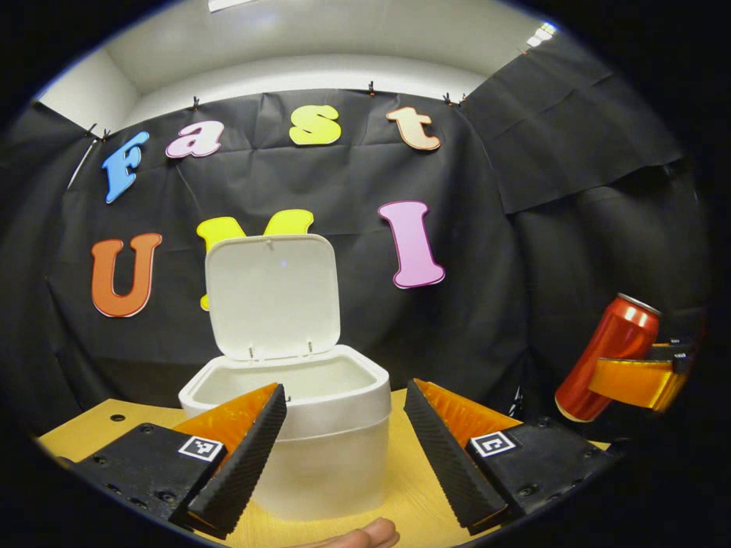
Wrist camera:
Please report the distance between the lens and pixel <444, 187>. Use millimeters. Format: JSON
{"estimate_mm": 802}
Estimate the camera's range to the garbage bin near <311, 440>. Use millimeters. Format: JSON
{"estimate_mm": 159}
